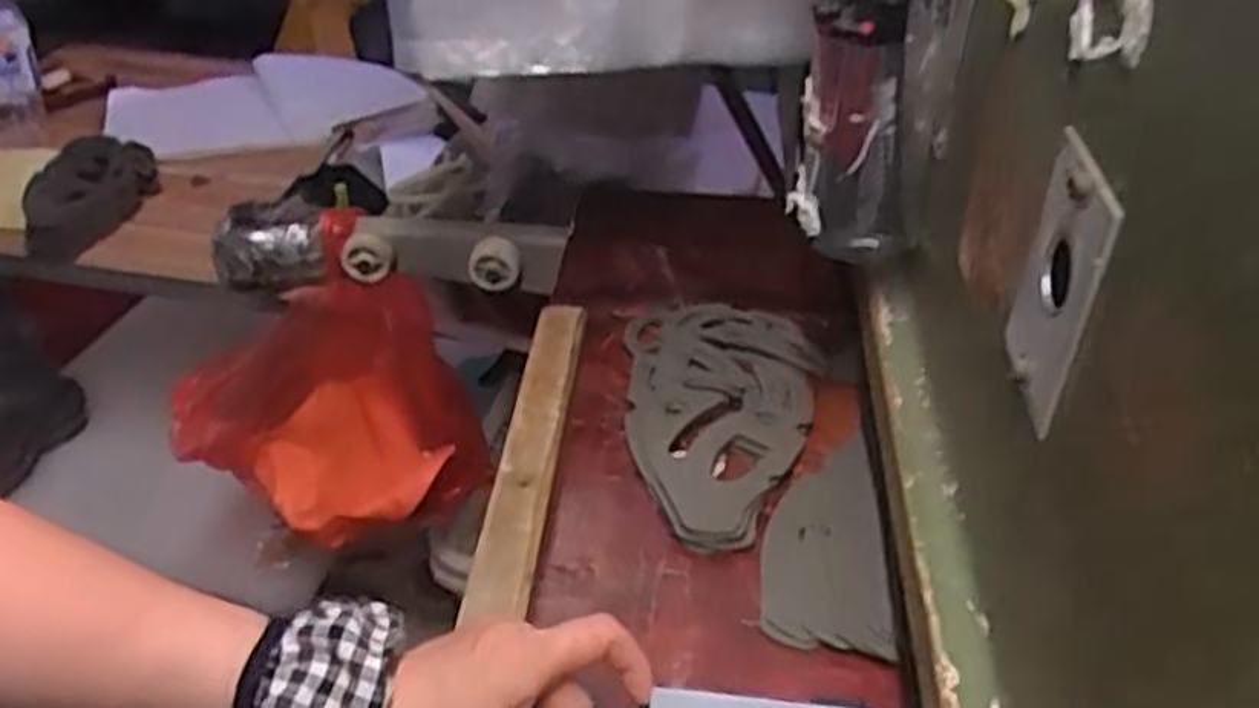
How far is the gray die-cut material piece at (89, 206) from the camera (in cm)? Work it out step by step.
Opposite edges: (26, 250), (150, 149)
Actual size ~ 18.9 cm
Apparent size = sqrt((150 - 26)**2 + (250 - 149)**2) = 160 px
Focal length ~ 1060 px
Distance from the camera = focal length * actual size / apparent size = 1060 * 18.9 / 160 = 125.2 cm
